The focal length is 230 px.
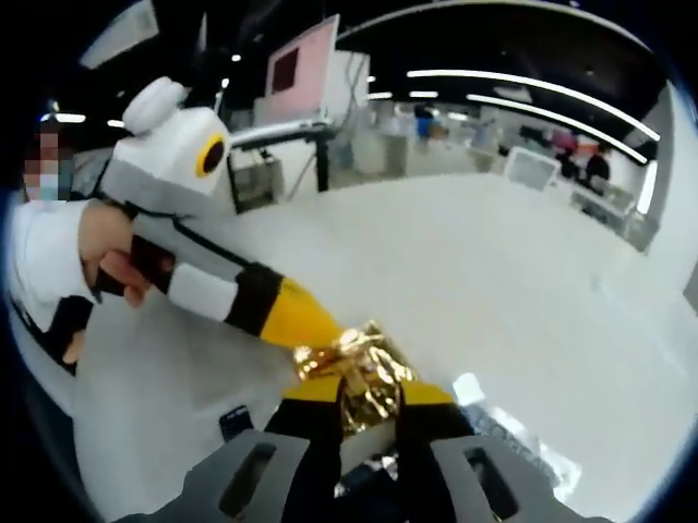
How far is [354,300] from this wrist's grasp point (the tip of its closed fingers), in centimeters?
6.3

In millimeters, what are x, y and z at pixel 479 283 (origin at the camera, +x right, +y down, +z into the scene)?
(108, 11, 197)

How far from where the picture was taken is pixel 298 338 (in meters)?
0.11

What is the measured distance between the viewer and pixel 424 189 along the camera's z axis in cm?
44.3

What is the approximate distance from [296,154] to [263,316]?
1.74m

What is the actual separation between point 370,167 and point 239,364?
3.42 meters

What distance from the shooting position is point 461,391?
11.2 centimetres

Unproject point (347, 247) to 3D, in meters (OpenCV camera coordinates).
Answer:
(-0.017, -0.026, 0.241)

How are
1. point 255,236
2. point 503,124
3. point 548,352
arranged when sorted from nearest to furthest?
point 548,352 → point 255,236 → point 503,124

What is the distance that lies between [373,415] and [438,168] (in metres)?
2.62

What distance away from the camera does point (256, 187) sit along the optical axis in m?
1.76

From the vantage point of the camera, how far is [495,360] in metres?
0.13

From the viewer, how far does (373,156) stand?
3035mm

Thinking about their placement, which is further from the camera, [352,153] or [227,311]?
[352,153]

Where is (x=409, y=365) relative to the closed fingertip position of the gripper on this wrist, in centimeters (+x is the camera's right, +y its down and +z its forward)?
(1.7, 0.1, 0.3)

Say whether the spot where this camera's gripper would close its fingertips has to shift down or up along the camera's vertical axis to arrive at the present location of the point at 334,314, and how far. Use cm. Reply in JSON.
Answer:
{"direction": "up", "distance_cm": 2.5}

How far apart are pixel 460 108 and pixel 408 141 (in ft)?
6.19

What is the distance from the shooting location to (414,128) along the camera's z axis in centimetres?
236.8

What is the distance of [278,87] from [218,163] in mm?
528

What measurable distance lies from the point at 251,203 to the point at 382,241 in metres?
1.97

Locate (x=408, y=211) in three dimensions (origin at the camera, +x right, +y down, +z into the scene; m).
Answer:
(0.066, -0.090, 0.331)

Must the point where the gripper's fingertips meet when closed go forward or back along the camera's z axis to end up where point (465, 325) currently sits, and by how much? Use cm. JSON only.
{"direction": "forward", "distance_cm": 3.0}

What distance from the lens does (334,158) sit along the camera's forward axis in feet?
10.61

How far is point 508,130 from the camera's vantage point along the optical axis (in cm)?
284.5

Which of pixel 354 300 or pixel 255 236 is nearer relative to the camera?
pixel 354 300

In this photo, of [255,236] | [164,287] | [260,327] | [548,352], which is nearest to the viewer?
[164,287]

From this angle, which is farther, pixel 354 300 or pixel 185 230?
pixel 354 300
